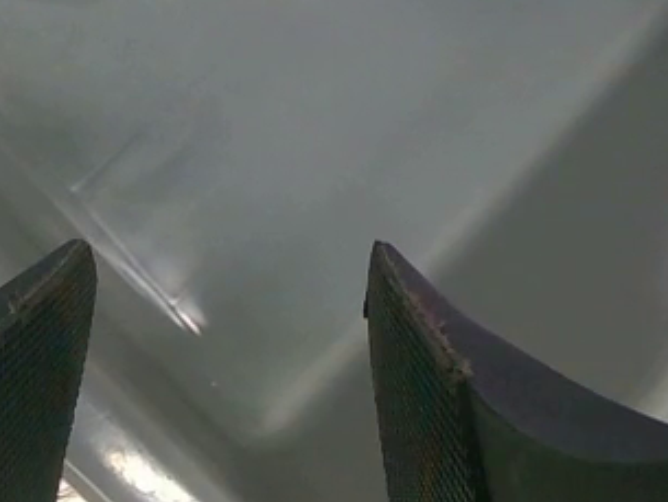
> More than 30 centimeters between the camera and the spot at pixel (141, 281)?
yep
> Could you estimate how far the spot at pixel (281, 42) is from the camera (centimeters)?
roughly 37.3 centimeters
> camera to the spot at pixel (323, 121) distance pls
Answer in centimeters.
roughly 39.3 centimeters
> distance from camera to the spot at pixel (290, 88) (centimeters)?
roughly 38.0 centimeters
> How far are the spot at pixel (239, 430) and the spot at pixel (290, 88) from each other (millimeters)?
roughly 154 millimeters
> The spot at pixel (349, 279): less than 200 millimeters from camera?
nope
